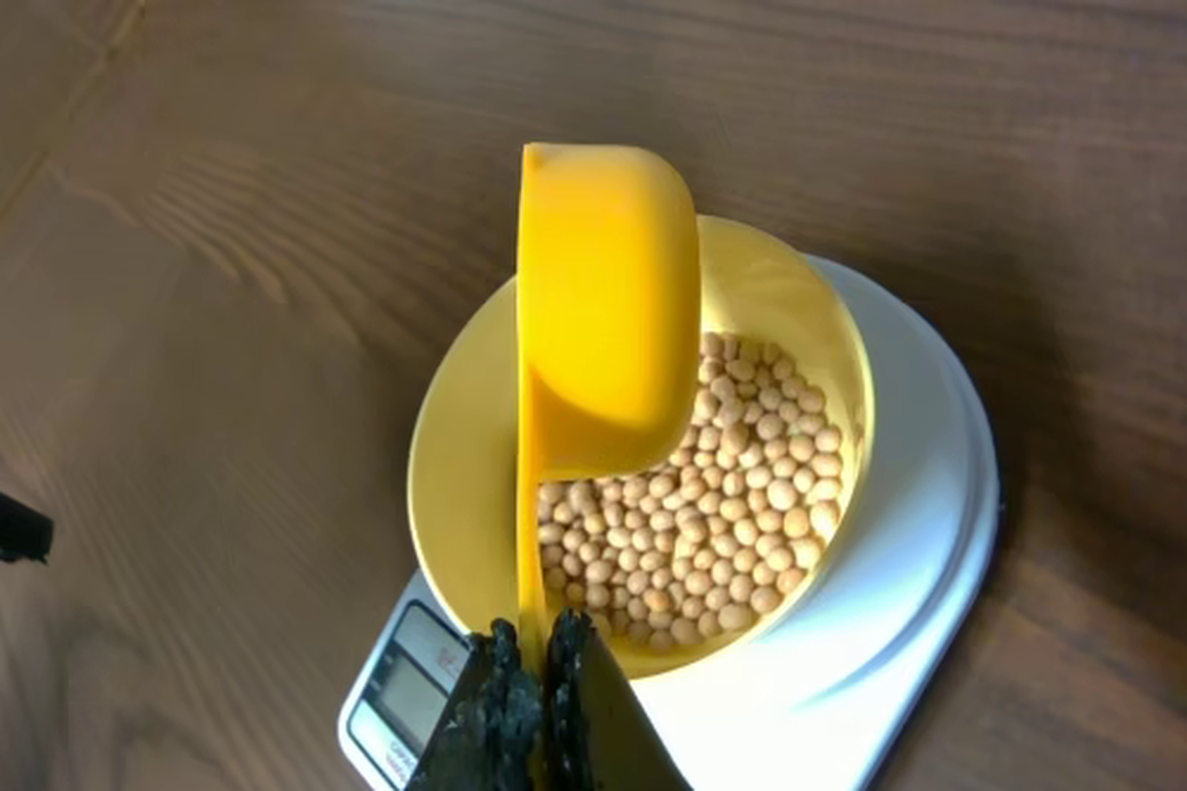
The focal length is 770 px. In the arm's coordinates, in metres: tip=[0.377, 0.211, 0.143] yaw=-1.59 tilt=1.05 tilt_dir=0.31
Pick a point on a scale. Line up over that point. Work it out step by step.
Scale: pixel (778, 718)
Spot straight below the gripper: (769, 788)
Gap right in the picture ~ 0.005 m
Gap up in the picture ~ 0.016 m
Picture right, in the arm's axes = (cos(yaw), sin(yaw)) = (cos(-1.59), sin(-1.59)) = (-0.019, -1.000)
Picture up, in the arm's axes = (-sin(yaw), cos(yaw)) = (1.000, -0.019)
Move = gap right * picture right + gap up * picture up = 0.005 * (-0.019, -1.000) + 0.016 * (1.000, -0.019) = (0.016, -0.005) m
Target = tip + move = (0.377, 0.211) + (0.016, -0.005) = (0.393, 0.206) m
Length of the move = sqrt(0.016**2 + (-0.005)**2) = 0.017 m
Lined up before the move (within 0.02 m)? 0.017 < 0.02, so yes
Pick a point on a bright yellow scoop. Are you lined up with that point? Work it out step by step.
Bright yellow scoop: pixel (610, 283)
Spot straight below the gripper: (769, 788)
Gap right in the picture ~ 0.018 m (measured parallel to the ground, though from here the point appears left of the landing spot)
Gap up in the picture ~ 0.057 m
Picture right, in the arm's axes = (cos(yaw), sin(yaw)) = (cos(-1.59), sin(-1.59)) = (-0.019, -1.000)
Picture up, in the arm's axes = (-sin(yaw), cos(yaw)) = (1.000, -0.019)
Move = gap right * picture right + gap up * picture up = 0.018 * (-0.019, -1.000) + 0.057 * (1.000, -0.019) = (0.057, -0.019) m
Target = tip + move = (0.377, 0.211) + (0.057, -0.019) = (0.434, 0.192) m
Length of the move = sqrt(0.057**2 + (-0.019)**2) = 0.060 m
Lined up (within 0.02 m)? 0.060 >= 0.02, so no
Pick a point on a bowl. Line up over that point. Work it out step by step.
Bowl: pixel (768, 299)
Spot straight below the gripper: (769, 788)
Gap right in the picture ~ 0.029 m
Gap up in the picture ~ 0.105 m
Picture right, in the arm's axes = (cos(yaw), sin(yaw)) = (cos(-1.59), sin(-1.59)) = (-0.019, -1.000)
Picture up, in the arm's axes = (-sin(yaw), cos(yaw)) = (1.000, -0.019)
Move = gap right * picture right + gap up * picture up = 0.029 * (-0.019, -1.000) + 0.105 * (1.000, -0.019) = (0.104, -0.031) m
Target = tip + move = (0.377, 0.211) + (0.104, -0.031) = (0.481, 0.180) m
Length of the move = sqrt(0.104**2 + (-0.031)**2) = 0.109 m
Lined up before the move (within 0.02 m)? 0.109 >= 0.02, so no
